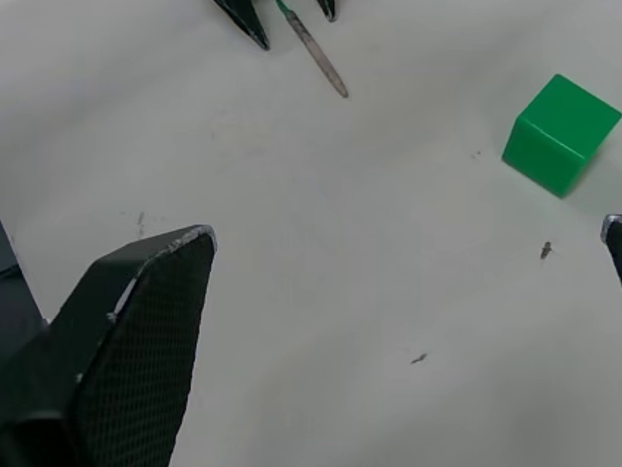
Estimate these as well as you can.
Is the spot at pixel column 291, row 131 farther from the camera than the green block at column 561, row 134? yep
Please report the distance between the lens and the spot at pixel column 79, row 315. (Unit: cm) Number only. 6.8
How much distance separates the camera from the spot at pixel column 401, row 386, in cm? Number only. 19.1
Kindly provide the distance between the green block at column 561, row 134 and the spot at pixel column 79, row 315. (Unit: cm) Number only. 17.7
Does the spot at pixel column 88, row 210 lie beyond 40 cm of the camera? nope
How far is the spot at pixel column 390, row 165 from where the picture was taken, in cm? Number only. 22.9
